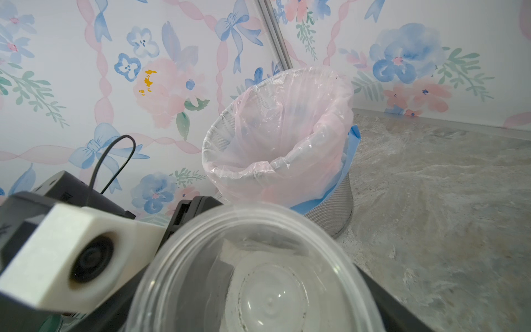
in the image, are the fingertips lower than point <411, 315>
no

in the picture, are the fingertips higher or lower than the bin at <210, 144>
lower

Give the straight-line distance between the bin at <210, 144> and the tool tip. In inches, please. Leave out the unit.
12

